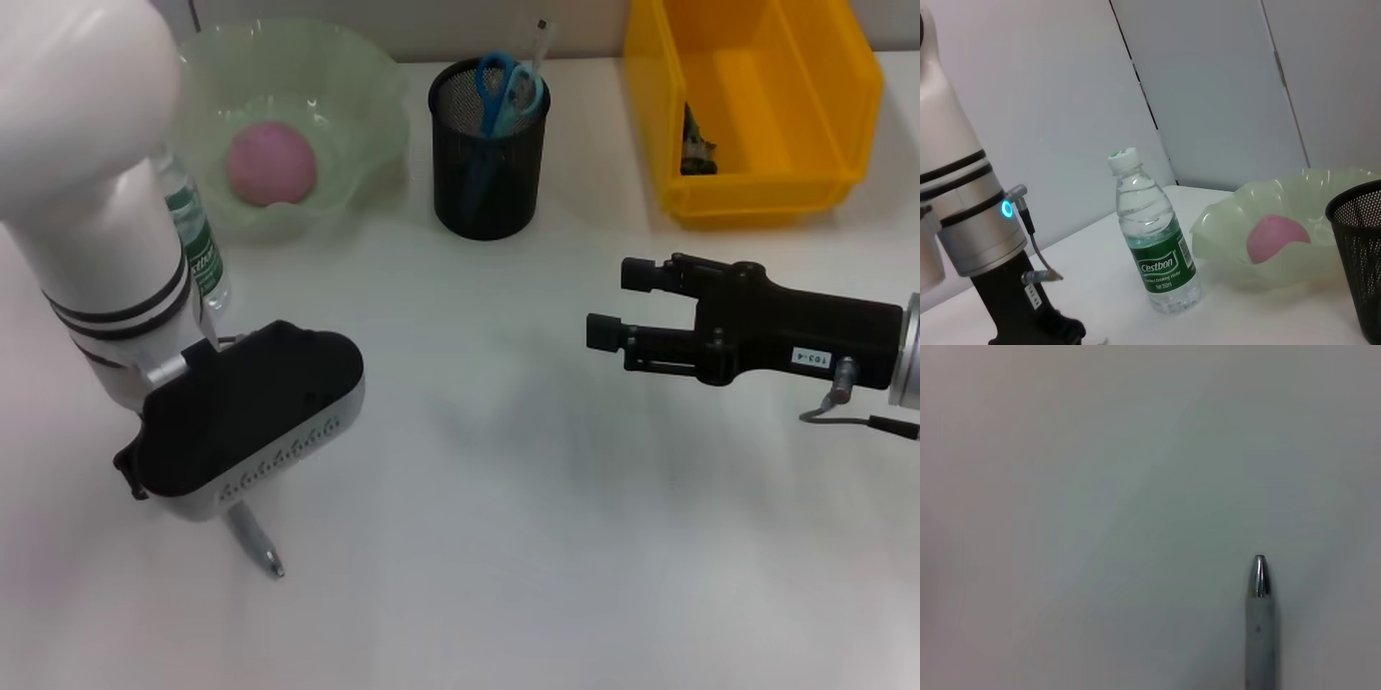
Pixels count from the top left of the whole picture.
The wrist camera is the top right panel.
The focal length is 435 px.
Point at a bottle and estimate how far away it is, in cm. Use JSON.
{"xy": [1154, 245], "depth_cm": 44.2}
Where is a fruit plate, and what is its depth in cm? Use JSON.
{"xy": [1323, 187], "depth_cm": 54.1}
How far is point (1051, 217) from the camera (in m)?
0.853
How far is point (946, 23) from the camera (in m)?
0.745
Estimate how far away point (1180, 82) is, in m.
0.781
